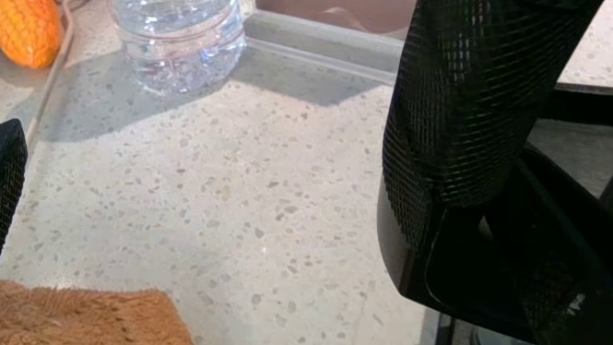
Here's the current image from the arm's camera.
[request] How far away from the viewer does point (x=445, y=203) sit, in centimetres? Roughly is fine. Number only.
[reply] 11
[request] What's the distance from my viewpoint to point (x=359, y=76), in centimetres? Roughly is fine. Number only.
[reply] 30
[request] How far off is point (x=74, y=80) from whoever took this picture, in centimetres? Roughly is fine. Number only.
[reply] 31
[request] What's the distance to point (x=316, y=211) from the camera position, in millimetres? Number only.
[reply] 244
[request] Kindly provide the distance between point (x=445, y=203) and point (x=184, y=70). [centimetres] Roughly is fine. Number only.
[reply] 20
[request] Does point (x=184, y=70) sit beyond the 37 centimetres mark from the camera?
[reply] No
